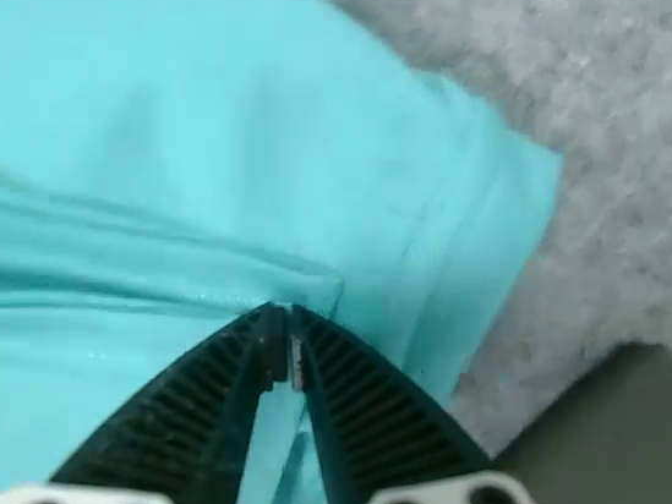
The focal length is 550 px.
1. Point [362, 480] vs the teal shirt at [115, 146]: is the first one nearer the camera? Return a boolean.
true
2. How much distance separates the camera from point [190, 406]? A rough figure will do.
10 cm
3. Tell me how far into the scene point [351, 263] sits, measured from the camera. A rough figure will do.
12 cm
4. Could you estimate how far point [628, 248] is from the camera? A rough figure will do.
13 cm
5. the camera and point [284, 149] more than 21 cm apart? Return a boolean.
false
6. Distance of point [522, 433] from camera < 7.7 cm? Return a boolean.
false
